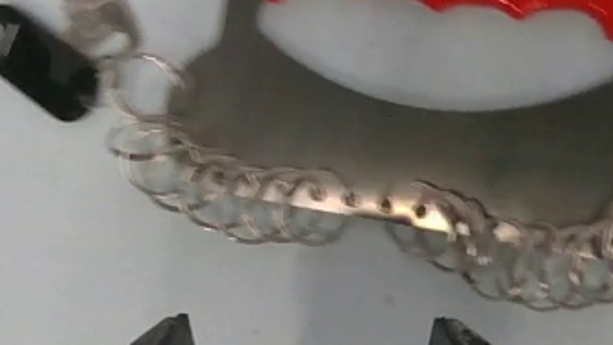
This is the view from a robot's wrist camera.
Operator: If the gripper moved a little to the left in this view, would it get closer to the black-headed key seen at (34, 58)?
Robot: Yes.
Operator: With 12 o'clock as straight ahead, which is closer to the direction of the black-headed key seen at (34, 58) for a viewer at the camera looking where it looks: 9 o'clock or 3 o'clock?
Robot: 9 o'clock.
